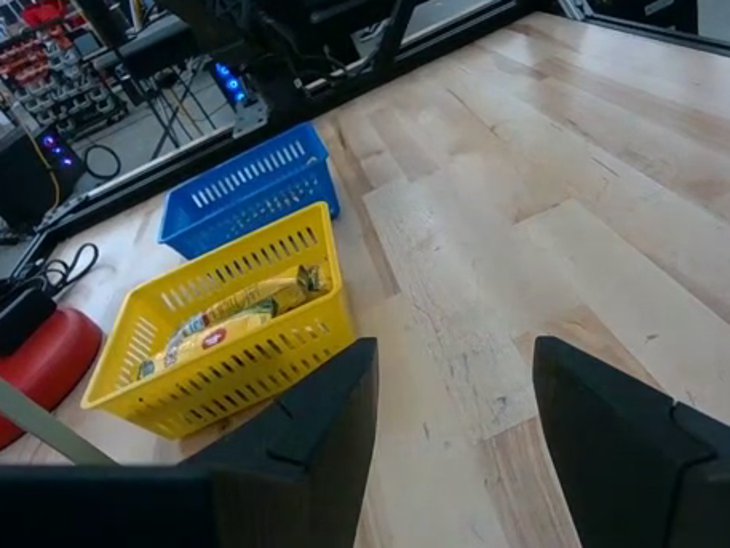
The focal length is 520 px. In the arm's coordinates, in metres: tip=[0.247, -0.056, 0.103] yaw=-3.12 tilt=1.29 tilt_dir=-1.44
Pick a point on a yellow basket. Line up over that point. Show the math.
Yellow basket: pixel (213, 385)
Spot straight below the gripper: below the image
Offset right in the image ≈ -0.166 m
Offset up in the image ≈ 0.113 m
Image right, in the arm's axes = (cos(yaw), sin(yaw)) = (cos(-3.12), sin(-3.12)) = (-1.000, -0.022)
Image up, in the arm's axes = (-sin(yaw), cos(yaw)) = (0.022, -1.000)
Move = offset right * image right + offset up * image up = -0.166 * (-1.000, -0.022) + 0.113 * (0.022, -1.000) = (0.168, -0.109) m
Target = tip + move = (0.247, -0.056) + (0.168, -0.109) = (0.415, -0.165) m
Distance to move = sqrt(0.168^2 + (-0.109)^2) = 0.200 m
Lined up already (within 0.02 m)? 0.200 >= 0.02, so no
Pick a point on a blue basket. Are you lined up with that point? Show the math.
Blue basket: pixel (224, 189)
Spot straight below the gripper: below the image
Offset right in the image ≈ -0.239 m
Offset up in the image ≈ 0.369 m
Image right, in the arm's axes = (cos(yaw), sin(yaw)) = (cos(-3.12), sin(-3.12)) = (-1.000, -0.022)
Image up, in the arm's axes = (-sin(yaw), cos(yaw)) = (0.022, -1.000)
Move = offset right * image right + offset up * image up = -0.239 * (-1.000, -0.022) + 0.369 * (0.022, -1.000) = (0.247, -0.364) m
Target = tip + move = (0.247, -0.056) + (0.247, -0.364) = (0.494, -0.420) m
Distance to move = sqrt(0.247^2 + (-0.364)^2) = 0.440 m
Lined up (within 0.02 m)? 0.440 >= 0.02, so no
